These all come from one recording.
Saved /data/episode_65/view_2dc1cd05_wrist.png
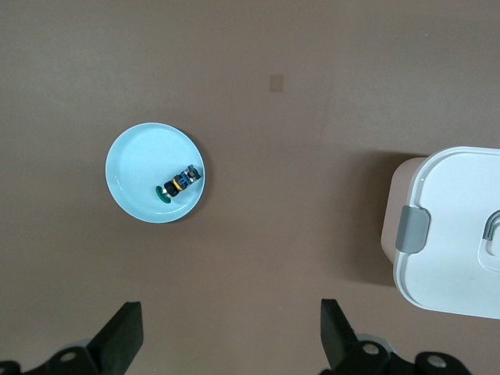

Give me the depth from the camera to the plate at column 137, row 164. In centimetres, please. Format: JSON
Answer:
{"result_cm": 56.7}
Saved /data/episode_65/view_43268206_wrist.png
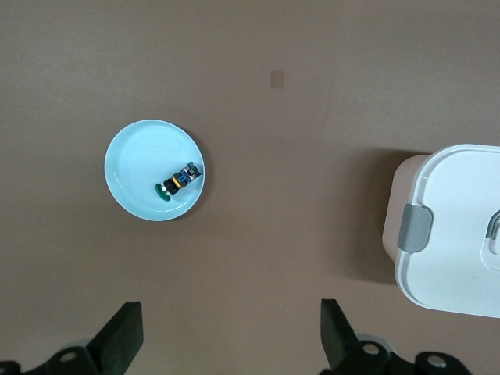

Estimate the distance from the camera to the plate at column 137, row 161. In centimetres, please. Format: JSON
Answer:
{"result_cm": 56.1}
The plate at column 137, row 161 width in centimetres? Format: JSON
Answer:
{"result_cm": 18.6}
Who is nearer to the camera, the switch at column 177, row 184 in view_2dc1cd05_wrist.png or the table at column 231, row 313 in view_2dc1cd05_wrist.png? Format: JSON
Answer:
{"result": "switch"}
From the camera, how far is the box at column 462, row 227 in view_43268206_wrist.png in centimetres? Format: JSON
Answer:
{"result_cm": 40.0}
